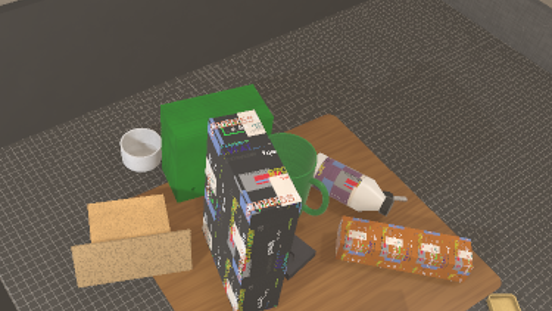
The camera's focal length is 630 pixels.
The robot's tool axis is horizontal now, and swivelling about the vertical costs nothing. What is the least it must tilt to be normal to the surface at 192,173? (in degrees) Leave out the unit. 0
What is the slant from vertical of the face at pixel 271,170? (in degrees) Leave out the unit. 90
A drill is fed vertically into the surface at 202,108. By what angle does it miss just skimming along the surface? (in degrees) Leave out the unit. 90
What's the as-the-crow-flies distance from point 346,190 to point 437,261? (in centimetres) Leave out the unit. 17.6
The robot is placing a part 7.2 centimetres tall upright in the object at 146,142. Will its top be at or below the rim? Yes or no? no
